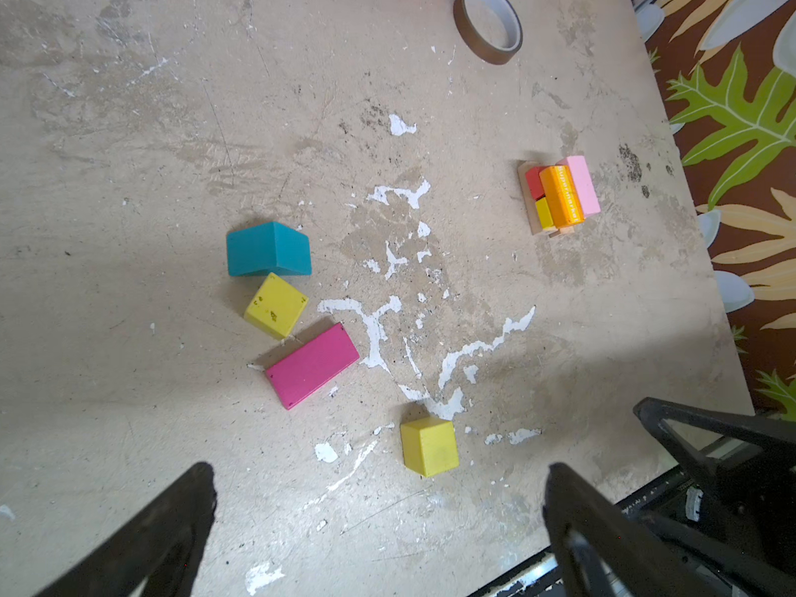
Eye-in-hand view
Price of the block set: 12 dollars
Input: How wide does the hand have to open to take the yellow-green cube located at (x=276, y=304), in centimeters? Format: JSON
Output: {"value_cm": 3.0}
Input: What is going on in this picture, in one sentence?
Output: Colourful blocks and a roll of tape sit on a worn, scuffed surface seen from above, with dark gripper parts at the edge and a leafy patterned material in the corner.
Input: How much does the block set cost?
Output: 12 dollars
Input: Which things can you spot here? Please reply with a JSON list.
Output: ["teal block", "yellow blocks", "magenta block", "cluster of small colourful blocks", "roll of brown tape", "worn surface", "leaf-patterned material", "black gripper parts"]
